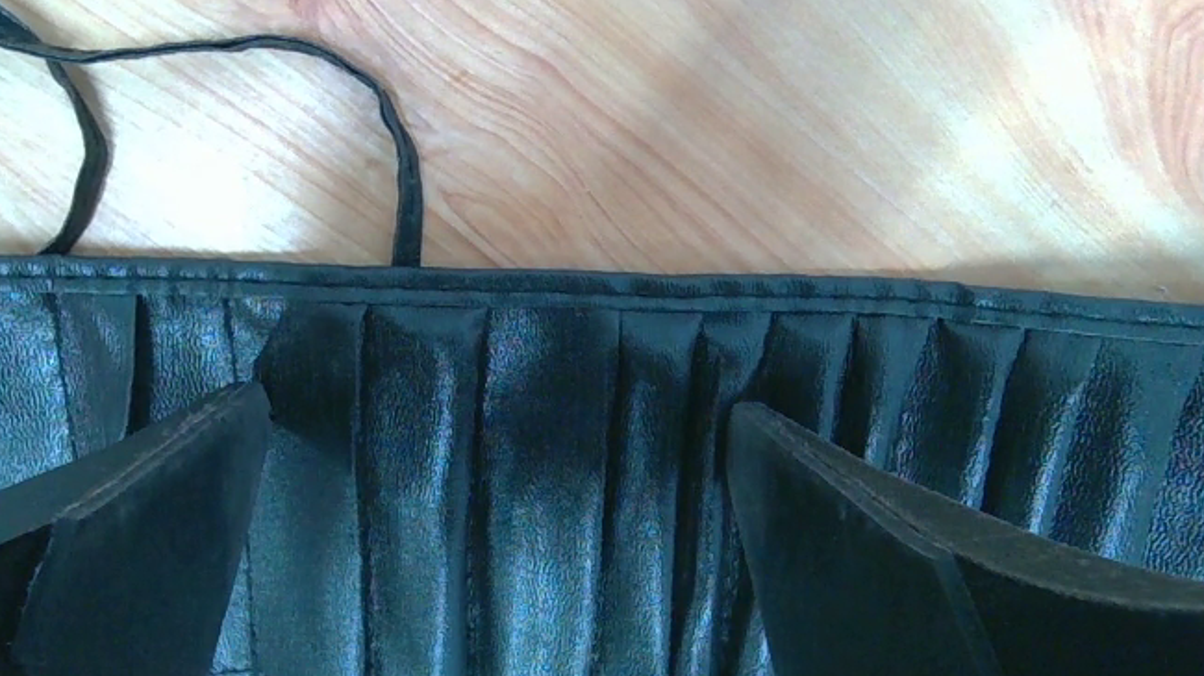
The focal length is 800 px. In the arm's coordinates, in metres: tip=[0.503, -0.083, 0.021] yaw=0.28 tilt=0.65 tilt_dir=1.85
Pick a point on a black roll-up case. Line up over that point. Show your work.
Black roll-up case: pixel (532, 400)
Going straight down, the gripper lands at: (493, 415)
Error right in the picture ~ 0.007 m
Error up in the picture ~ 0.003 m
Picture right, in the arm's axes = (cos(yaw), sin(yaw)) = (cos(0.28), sin(0.28)) = (0.961, 0.276)
Picture up, in the arm's axes = (-sin(yaw), cos(yaw)) = (-0.276, 0.961)
Move = error right * picture right + error up * picture up = 0.007 * (0.961, 0.276) + 0.003 * (-0.276, 0.961) = (0.006, 0.005) m
New position = tip + move = (0.503, -0.083) + (0.006, 0.005) = (0.509, -0.078) m
Distance to move = sqrt(0.006**2 + 0.005**2) = 0.008 m
Lined up before moving (within 0.02 m)? 0.008 < 0.02, so yes
